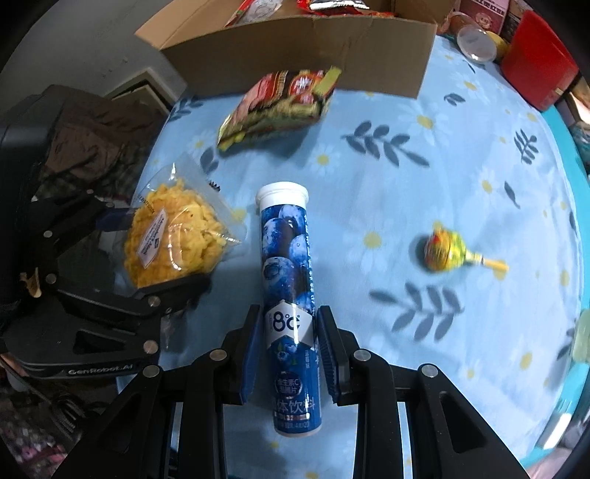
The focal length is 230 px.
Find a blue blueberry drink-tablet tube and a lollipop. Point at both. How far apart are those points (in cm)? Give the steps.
Blue blueberry drink-tablet tube: at (290, 310), depth ≈ 10.7 cm
Lollipop: at (445, 250), depth ≈ 10.8 cm
Gap in the image plane ≈ 9.3 cm
Depth gap = 10.8 - 10.7 = 0.1 cm
Straight-line distance = √(gap in the image plane² + depth gap²) = √(9.3² + 0.1²) = 9.3 cm
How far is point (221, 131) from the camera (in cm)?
15.8
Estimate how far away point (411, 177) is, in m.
0.139
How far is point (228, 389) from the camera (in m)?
0.064
